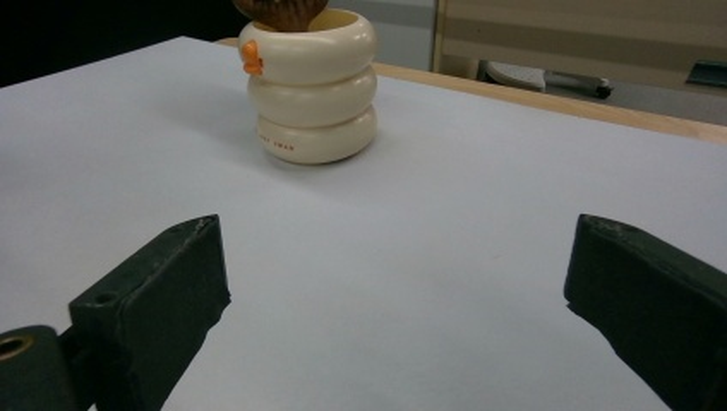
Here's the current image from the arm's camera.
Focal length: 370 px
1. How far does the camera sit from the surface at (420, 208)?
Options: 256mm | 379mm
256mm
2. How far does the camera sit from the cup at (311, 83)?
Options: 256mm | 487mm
256mm
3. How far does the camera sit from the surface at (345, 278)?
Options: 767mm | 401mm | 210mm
210mm
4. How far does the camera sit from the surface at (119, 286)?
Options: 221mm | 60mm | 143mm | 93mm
60mm
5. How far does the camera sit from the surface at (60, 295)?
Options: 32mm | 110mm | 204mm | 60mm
204mm
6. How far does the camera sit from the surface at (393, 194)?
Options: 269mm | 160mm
269mm
